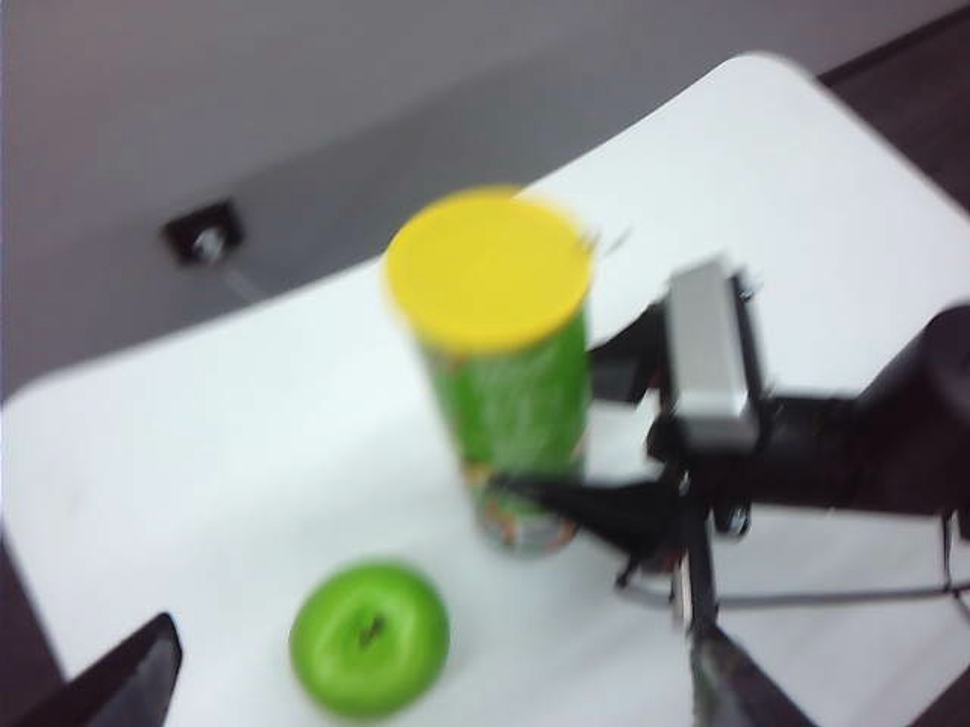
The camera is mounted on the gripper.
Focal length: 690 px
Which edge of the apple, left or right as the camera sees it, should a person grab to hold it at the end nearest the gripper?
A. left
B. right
B.
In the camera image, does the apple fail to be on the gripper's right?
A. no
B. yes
B.
